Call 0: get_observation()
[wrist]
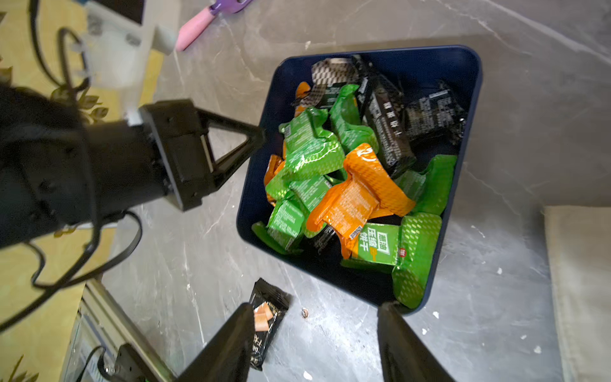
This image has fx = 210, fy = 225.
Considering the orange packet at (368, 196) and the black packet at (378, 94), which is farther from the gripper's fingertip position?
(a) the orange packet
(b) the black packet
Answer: (b) the black packet
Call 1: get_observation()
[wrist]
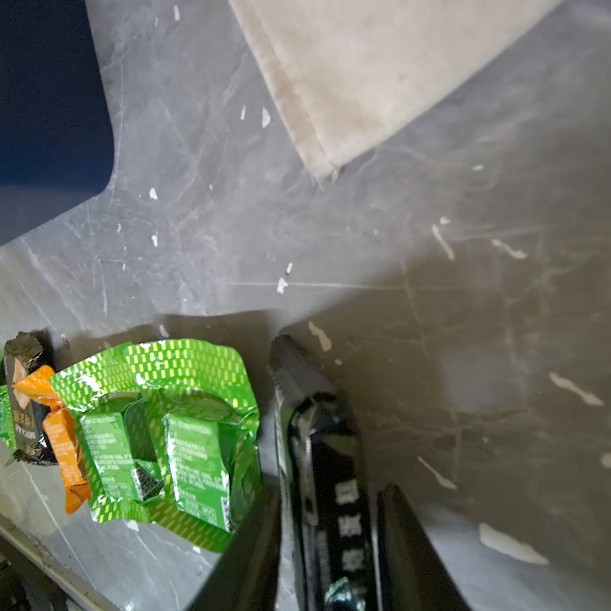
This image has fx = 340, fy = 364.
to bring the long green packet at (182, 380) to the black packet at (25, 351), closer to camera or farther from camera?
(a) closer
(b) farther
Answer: (b) farther
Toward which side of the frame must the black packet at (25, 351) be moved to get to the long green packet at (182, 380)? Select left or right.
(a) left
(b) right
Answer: (b) right
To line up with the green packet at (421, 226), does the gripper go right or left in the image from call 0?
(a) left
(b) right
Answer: (b) right
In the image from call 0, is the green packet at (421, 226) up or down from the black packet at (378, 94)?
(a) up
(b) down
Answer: (b) down
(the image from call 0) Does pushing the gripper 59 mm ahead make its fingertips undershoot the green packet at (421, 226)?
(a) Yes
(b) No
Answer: (a) Yes
